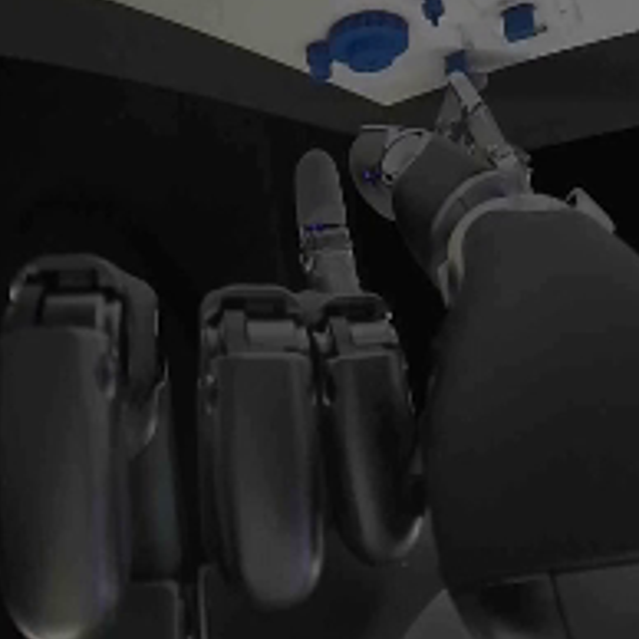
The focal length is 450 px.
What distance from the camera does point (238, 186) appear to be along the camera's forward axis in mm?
848

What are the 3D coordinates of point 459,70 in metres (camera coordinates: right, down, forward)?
(0.117, -0.172, 0.340)

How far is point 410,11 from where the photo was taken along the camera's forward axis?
27.3 centimetres

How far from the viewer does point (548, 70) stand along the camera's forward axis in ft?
1.256

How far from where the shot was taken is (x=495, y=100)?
47.0cm

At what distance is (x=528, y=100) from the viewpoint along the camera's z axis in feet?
1.543

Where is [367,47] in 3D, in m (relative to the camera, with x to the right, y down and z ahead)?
(0.029, -0.155, 0.289)

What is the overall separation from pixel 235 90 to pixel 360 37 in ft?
0.534

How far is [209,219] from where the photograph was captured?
83.4 cm

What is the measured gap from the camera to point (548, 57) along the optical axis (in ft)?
1.142

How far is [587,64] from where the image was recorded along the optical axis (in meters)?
0.360

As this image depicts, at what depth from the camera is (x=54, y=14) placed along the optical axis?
236 millimetres

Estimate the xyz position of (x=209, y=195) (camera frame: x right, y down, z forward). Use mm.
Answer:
(-214, -182, 827)
